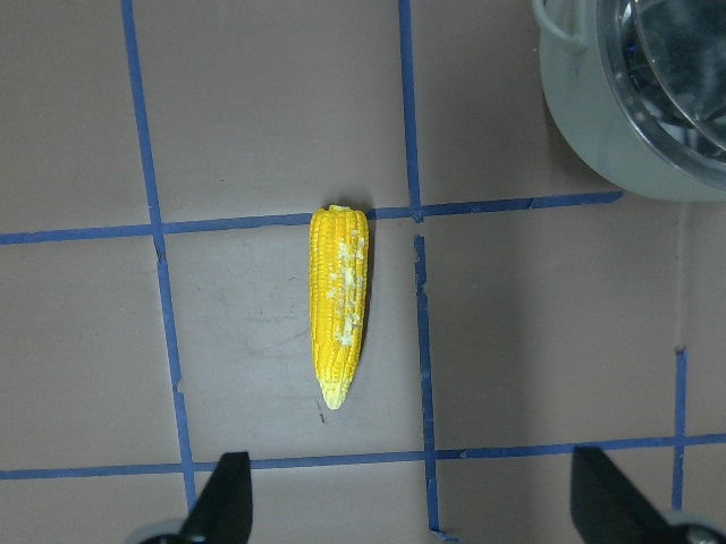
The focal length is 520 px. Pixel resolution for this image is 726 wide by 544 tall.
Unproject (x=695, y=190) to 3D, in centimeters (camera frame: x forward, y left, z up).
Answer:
(34.0, -21.3, 5.2)

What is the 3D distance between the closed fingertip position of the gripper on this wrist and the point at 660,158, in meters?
0.27

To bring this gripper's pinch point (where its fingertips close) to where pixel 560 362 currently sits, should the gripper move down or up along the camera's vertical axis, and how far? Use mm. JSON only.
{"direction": "down", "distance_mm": 26}

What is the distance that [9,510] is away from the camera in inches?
20.88

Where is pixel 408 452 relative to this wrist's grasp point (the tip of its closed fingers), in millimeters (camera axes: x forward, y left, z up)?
(349, -28, -118)

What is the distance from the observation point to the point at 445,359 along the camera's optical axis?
49.0 centimetres

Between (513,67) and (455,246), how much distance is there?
0.16 metres

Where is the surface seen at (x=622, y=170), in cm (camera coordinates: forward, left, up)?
(37.0, -17.9, 7.1)

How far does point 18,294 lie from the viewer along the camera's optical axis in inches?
19.15

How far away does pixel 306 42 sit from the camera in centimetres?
44.0

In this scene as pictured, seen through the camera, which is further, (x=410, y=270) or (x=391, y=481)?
(x=391, y=481)

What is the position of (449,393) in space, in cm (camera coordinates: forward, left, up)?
(49.7, -7.7, -11.6)

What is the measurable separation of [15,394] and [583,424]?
54.8 cm

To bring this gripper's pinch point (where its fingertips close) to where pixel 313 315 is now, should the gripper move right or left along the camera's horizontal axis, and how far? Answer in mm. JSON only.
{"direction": "left", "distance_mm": 58}

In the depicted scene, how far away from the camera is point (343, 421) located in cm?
50.4

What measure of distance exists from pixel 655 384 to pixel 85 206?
1.797ft

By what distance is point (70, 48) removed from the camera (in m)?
0.44

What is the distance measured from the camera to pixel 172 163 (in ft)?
1.51

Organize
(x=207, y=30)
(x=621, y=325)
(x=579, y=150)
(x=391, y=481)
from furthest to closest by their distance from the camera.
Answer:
1. (x=391, y=481)
2. (x=621, y=325)
3. (x=207, y=30)
4. (x=579, y=150)

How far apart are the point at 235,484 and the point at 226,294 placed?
1.205 ft

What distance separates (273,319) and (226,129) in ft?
0.57

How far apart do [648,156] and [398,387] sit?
0.941ft

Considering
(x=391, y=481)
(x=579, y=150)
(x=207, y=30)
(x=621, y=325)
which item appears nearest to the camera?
(x=579, y=150)

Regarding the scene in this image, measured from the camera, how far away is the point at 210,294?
48.3 centimetres

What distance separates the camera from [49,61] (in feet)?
1.47

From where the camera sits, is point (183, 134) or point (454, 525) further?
point (454, 525)

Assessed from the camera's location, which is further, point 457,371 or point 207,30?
point 457,371
